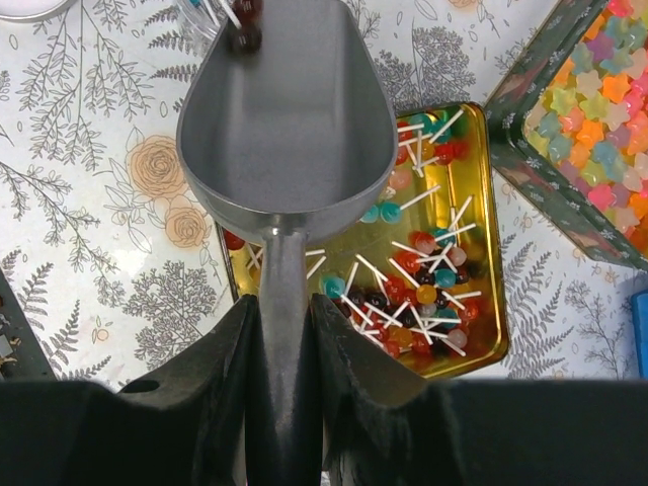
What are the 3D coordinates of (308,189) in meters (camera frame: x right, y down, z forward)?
(-0.007, -0.021, 0.174)

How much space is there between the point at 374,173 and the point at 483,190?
154 mm

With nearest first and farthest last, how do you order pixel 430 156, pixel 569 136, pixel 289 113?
pixel 289 113
pixel 430 156
pixel 569 136

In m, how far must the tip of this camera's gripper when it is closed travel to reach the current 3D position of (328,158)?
0.07

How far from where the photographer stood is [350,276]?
31.3 cm

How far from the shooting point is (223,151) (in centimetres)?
17.6

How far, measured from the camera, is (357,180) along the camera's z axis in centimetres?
17.0

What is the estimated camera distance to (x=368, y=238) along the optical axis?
0.32m

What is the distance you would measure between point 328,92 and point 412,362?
20.7cm

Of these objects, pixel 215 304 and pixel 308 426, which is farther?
pixel 215 304

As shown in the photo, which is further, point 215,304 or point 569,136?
point 569,136

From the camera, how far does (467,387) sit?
0.114 ft

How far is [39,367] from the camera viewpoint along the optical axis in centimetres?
27.9

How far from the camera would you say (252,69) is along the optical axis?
19.9 cm

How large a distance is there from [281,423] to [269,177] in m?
0.10

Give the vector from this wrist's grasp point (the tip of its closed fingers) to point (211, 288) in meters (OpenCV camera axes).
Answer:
(-0.063, 0.011, 0.144)

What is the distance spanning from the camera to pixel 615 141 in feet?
1.16

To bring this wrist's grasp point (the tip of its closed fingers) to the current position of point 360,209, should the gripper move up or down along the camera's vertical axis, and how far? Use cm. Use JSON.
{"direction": "up", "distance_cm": 3.1}

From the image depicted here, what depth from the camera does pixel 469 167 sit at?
0.990 feet

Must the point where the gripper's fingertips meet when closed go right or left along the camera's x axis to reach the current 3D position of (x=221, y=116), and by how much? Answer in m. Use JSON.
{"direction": "left", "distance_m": 0.030}

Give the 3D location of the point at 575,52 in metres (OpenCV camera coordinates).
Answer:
(0.180, -0.138, 0.331)

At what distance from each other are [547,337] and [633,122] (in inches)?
7.15

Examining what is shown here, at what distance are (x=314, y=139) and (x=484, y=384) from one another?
6.41 inches

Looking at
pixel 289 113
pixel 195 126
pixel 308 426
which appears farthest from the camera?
pixel 289 113

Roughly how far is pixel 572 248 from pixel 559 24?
0.17 metres

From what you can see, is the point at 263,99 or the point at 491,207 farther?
the point at 491,207

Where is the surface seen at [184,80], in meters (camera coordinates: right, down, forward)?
(-0.087, -0.102, 0.268)
